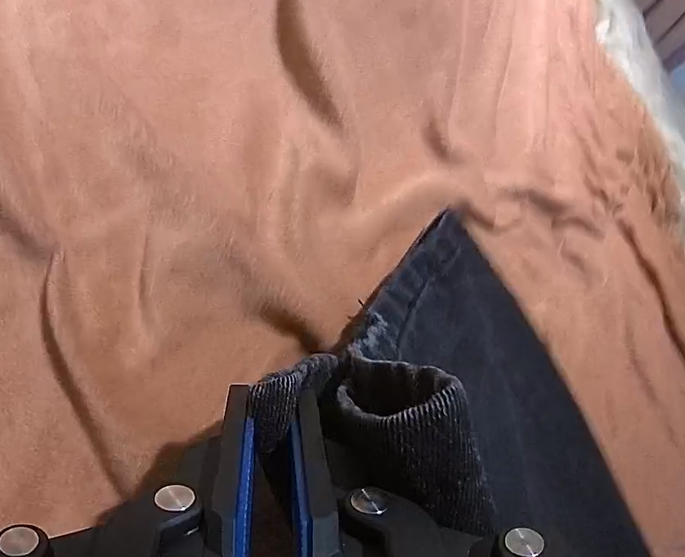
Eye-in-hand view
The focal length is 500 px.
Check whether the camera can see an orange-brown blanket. yes
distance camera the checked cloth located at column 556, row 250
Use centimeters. I don't see the checked cloth anywhere in the frame.
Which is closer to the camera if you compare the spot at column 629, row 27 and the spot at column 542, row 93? the spot at column 542, row 93
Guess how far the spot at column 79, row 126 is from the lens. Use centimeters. about 17.6 cm
